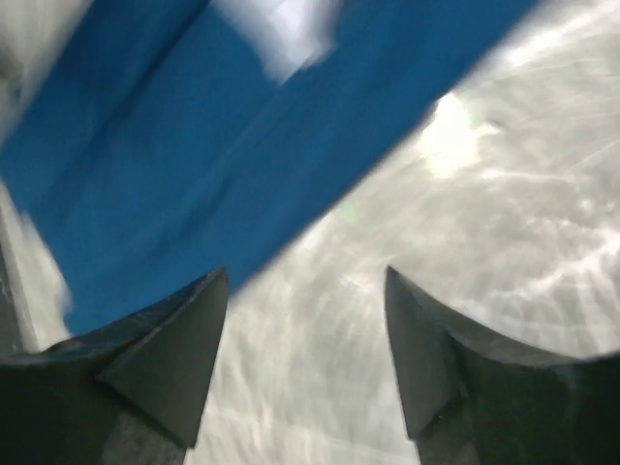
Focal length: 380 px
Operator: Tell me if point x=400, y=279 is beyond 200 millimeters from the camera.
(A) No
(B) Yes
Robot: (A) No
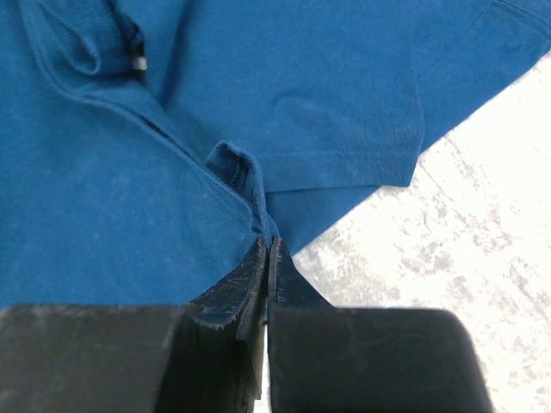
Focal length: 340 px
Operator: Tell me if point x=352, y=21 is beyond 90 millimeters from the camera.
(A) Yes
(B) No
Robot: (A) Yes
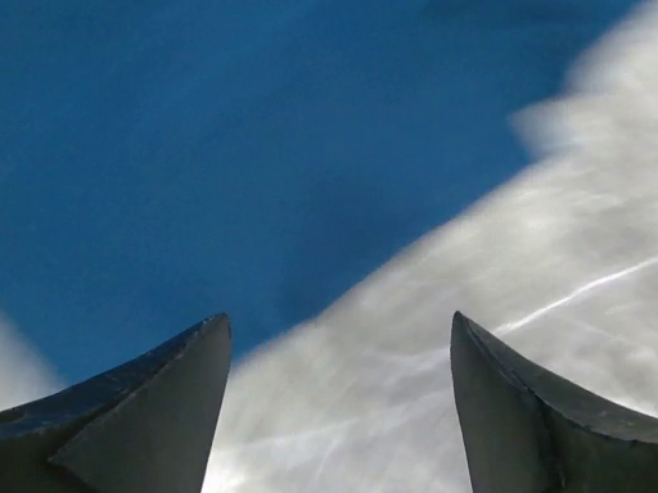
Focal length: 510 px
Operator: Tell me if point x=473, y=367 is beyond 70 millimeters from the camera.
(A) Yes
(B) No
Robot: (A) Yes
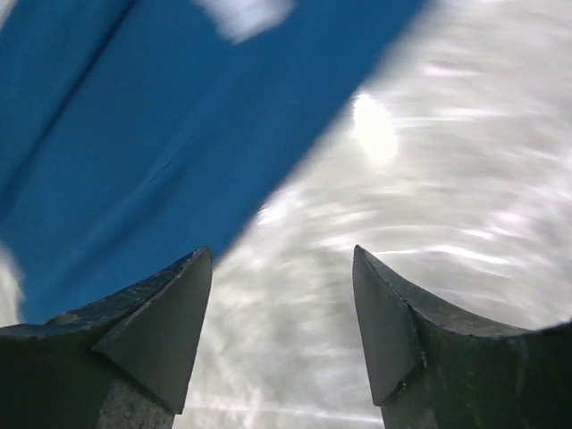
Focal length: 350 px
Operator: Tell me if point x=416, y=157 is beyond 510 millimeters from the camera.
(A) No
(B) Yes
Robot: (A) No
